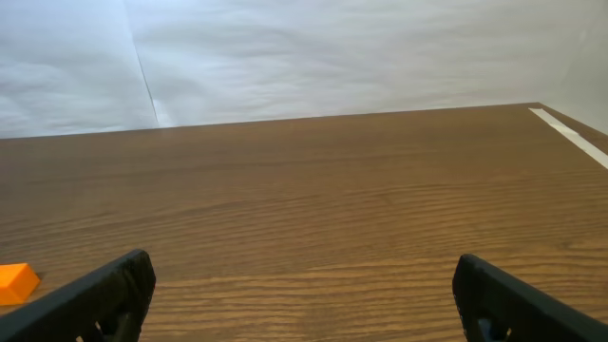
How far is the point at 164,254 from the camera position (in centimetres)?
33.3

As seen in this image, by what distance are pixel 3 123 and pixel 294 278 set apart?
66.1 cm

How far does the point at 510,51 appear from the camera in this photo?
23.21 inches

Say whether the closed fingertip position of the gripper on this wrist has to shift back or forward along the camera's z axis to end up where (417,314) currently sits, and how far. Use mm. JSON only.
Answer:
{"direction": "forward", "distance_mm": 166}

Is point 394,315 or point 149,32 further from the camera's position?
point 149,32

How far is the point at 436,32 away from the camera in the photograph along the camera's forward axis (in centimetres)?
55.8

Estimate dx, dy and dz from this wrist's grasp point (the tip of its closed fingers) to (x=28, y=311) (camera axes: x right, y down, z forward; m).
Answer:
(-0.055, -0.002, -0.037)

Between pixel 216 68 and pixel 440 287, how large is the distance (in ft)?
1.628

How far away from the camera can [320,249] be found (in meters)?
0.331

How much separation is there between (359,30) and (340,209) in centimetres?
34.2

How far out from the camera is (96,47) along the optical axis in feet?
1.725

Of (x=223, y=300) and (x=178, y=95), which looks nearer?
(x=223, y=300)

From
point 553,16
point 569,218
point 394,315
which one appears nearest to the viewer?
point 394,315

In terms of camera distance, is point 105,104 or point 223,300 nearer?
point 223,300

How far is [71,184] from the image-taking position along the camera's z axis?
454 millimetres

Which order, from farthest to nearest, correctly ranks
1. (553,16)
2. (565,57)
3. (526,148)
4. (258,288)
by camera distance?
(565,57), (553,16), (526,148), (258,288)

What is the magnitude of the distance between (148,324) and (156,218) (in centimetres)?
14.9

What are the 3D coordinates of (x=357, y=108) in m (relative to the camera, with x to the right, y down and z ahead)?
(0.108, -0.133, 0.629)

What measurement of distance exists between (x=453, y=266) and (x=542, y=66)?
1.784 ft

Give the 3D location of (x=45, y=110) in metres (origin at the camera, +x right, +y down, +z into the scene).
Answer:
(-0.488, -0.120, 0.578)

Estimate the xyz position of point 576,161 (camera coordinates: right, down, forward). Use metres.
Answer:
(0.406, -0.019, 0.458)

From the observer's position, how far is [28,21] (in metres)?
0.497

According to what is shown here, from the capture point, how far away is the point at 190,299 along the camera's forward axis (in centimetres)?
28.4

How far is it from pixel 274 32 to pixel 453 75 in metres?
0.357

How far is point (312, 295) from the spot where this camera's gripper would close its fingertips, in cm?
20.3

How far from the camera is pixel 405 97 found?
0.625 metres

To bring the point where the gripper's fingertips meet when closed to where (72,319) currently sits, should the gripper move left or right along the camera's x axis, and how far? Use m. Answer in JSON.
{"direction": "left", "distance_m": 0.051}
